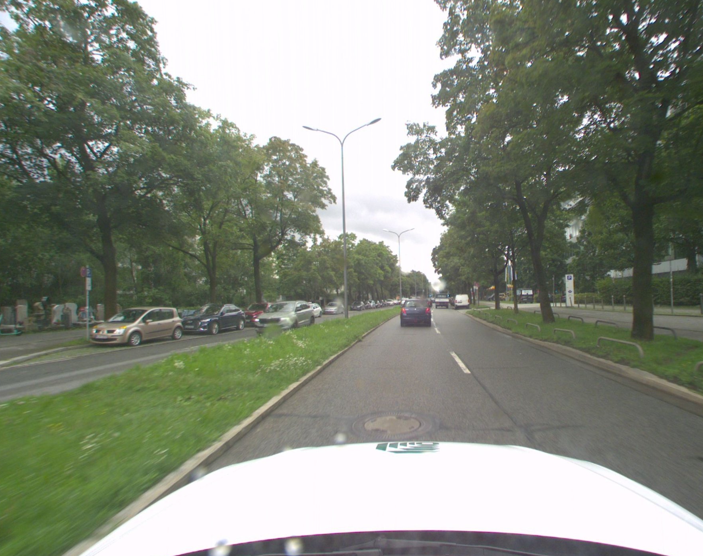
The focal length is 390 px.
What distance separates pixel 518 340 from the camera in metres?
12.7

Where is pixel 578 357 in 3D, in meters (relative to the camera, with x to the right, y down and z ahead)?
(5.54, 1.91, 8.65)

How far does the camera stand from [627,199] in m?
9.07

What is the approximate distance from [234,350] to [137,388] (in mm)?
2597

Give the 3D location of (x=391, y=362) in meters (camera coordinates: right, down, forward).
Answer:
(0.95, 1.92, 8.77)

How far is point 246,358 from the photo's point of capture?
8.39 metres

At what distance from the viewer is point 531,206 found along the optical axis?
17.5m

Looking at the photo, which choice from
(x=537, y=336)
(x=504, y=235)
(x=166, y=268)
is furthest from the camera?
(x=166, y=268)

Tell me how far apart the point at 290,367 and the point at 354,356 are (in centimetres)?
314

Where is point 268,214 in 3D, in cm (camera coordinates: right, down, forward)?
(-697, -540, 3528)

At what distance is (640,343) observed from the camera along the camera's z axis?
26.9 ft

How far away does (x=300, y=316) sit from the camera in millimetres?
19481

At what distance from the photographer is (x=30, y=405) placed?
5346 mm

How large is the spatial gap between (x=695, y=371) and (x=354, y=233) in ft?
211

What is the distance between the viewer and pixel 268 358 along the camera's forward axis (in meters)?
7.78

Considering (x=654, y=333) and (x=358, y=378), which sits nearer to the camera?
(x=358, y=378)

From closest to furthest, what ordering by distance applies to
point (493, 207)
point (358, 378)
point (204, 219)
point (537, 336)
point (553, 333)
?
point (358, 378), point (553, 333), point (537, 336), point (493, 207), point (204, 219)

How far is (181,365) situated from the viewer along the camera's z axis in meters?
7.39

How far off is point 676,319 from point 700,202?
5727mm

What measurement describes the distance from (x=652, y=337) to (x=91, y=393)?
11366mm

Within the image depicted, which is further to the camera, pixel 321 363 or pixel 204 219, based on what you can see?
pixel 204 219

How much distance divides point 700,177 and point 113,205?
75.9ft
